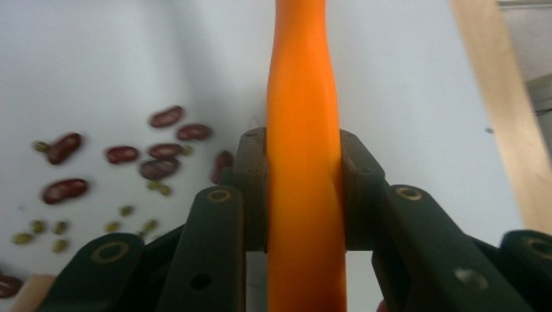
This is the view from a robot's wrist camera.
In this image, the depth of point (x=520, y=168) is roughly 250 millimeters.
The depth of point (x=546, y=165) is 267 millimeters.
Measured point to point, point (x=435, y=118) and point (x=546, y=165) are 164 millimeters apart.
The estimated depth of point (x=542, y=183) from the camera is 259 millimeters.
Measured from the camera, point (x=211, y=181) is 137 millimeters away.
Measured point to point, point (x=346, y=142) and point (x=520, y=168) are 256 millimeters apart.
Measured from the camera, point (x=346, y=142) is 86 millimeters away.
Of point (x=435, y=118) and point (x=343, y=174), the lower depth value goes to point (x=343, y=174).
